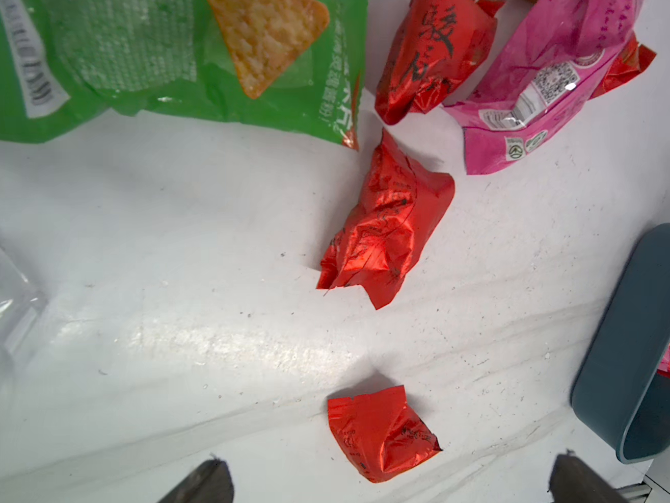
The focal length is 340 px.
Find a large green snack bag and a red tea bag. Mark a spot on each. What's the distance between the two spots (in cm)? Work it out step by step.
Large green snack bag: at (127, 40), depth ~ 10.8 cm
Red tea bag: at (385, 439), depth ~ 22.5 cm
Gap in the image plane ~ 19.1 cm
Depth gap = 22.5 - 10.8 = 11.7 cm
Distance = sqrt(gap in the image plane**2 + depth gap**2) = sqrt(19.1**2 + 11.7**2) = 22.4 cm
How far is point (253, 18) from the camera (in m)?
0.12
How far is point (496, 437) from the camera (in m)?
0.35
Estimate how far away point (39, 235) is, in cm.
13.8
